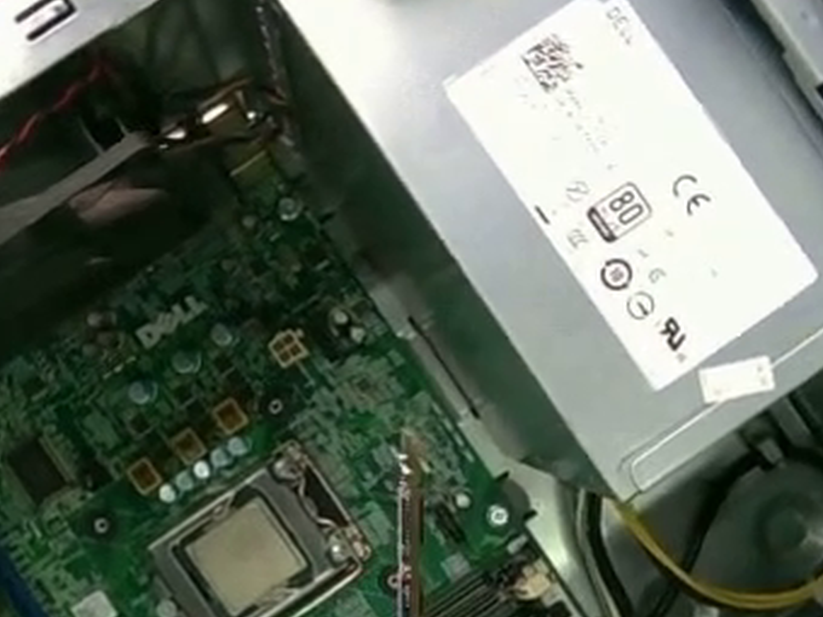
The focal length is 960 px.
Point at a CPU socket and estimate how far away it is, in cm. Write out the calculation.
Position in the image: (269, 543)
Edge pixels: (181, 607), (336, 498)
Span in the image = sqrt((336 - 181)^2 + (607 - 498)^2) = 189 px
Actual span ≈ 6.6 cm
Distance from the camera = focal length * actual span / span in the image = 960 * 6.6 / 189 = 33.5 cm
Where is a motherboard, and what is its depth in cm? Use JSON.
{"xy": [81, 591], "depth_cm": 34.2}
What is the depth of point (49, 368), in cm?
34.2
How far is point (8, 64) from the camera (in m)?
0.186
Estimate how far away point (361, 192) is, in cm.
27.0
